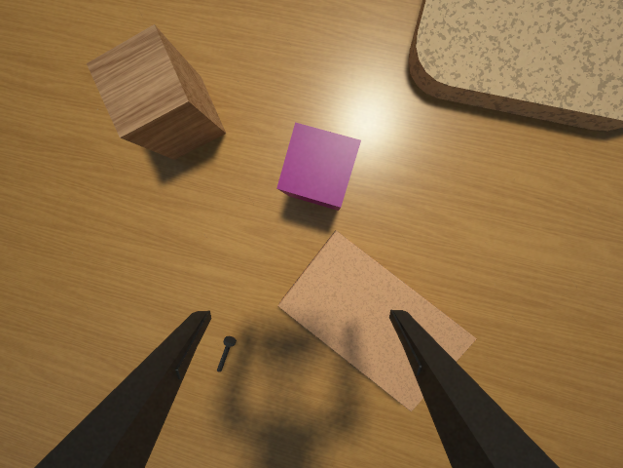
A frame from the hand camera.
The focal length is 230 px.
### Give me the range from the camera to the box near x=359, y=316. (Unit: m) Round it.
Its depth is about 0.20 metres.

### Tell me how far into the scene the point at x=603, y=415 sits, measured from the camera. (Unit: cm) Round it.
The camera is 21 centimetres from the point at x=603, y=415.

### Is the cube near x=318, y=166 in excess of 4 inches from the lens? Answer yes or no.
Yes.

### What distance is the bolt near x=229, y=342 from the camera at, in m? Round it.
The depth is 0.22 metres.

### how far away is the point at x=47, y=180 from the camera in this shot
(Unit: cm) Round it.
24 centimetres from the camera.

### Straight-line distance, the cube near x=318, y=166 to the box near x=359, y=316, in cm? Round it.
Somewhere around 13 centimetres.

